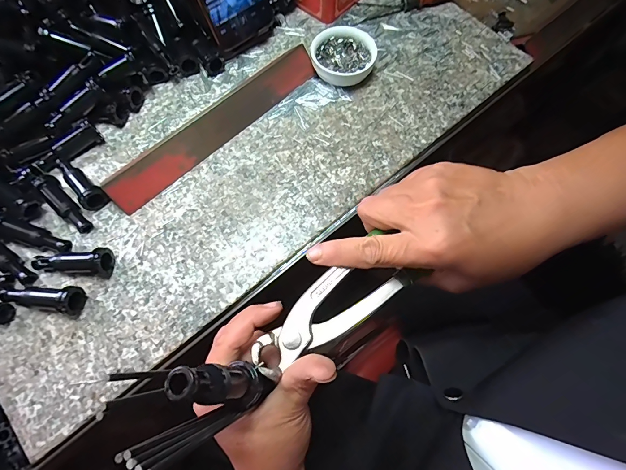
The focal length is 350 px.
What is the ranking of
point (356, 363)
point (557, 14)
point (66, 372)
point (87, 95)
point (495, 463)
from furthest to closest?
point (356, 363) → point (557, 14) → point (87, 95) → point (66, 372) → point (495, 463)

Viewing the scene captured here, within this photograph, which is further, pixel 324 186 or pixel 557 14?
pixel 557 14

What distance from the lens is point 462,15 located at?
0.453 m

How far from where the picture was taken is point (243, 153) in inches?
14.58

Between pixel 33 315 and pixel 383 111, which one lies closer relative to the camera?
pixel 33 315

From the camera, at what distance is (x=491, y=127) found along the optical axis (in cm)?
79.0

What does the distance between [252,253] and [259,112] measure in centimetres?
16.3

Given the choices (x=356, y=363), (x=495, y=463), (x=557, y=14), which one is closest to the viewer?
(x=495, y=463)

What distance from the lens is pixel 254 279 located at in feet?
1.047

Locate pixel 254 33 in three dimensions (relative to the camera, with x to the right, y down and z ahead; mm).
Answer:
(-69, -235, 410)

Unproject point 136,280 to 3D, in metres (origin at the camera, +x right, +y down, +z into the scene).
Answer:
(-0.161, 0.042, 0.319)

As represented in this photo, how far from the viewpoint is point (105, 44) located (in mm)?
376

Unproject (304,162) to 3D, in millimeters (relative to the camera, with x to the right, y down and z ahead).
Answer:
(-9, -77, 368)

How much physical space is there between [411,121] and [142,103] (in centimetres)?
30.2

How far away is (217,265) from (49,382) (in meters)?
0.162

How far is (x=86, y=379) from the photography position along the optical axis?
288mm

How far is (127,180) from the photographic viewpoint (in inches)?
12.96

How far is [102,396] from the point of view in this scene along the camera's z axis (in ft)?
0.928

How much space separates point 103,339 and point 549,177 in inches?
14.06

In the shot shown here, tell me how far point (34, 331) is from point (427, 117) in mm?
436

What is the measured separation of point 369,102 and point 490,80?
0.491 ft

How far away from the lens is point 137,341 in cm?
29.9

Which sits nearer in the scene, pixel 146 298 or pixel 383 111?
pixel 146 298
